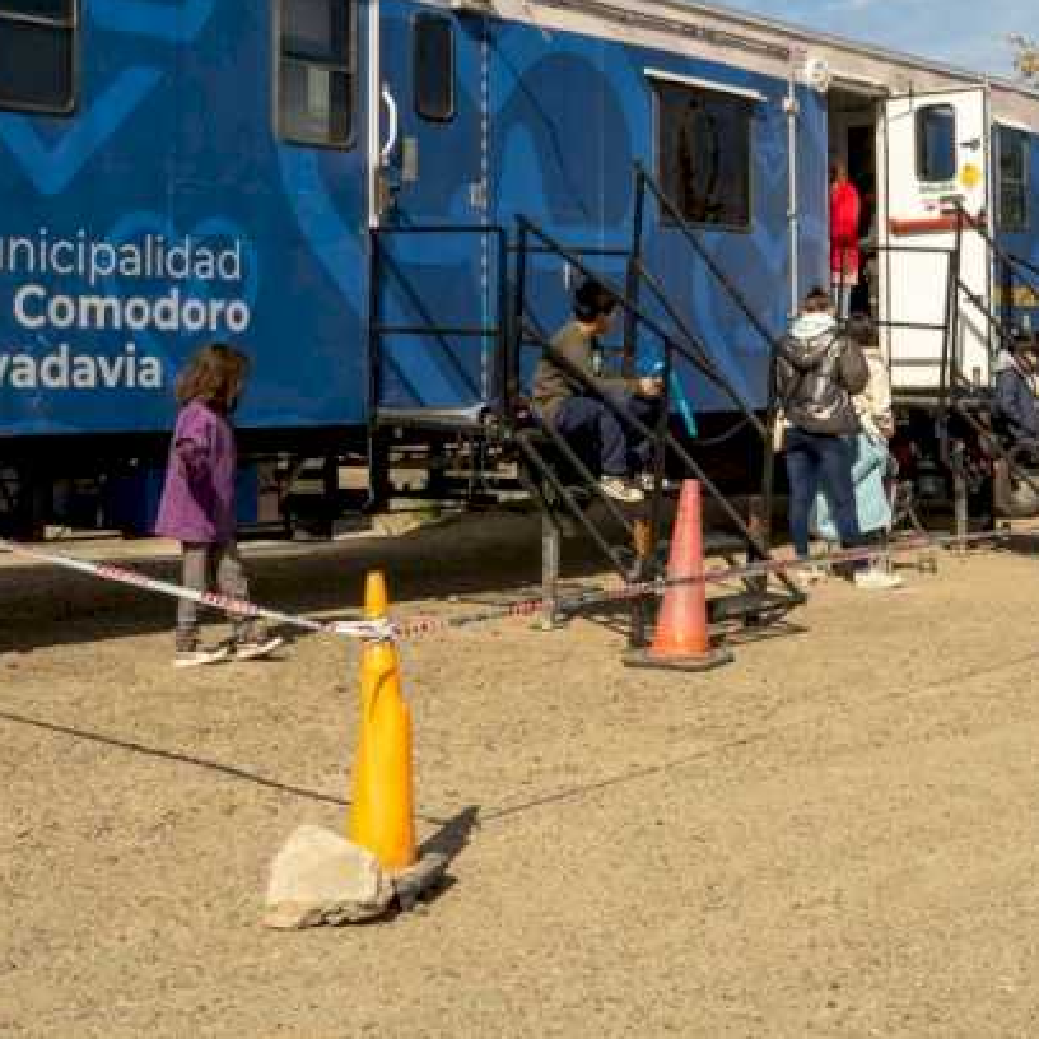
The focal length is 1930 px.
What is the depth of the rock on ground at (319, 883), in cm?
487.1
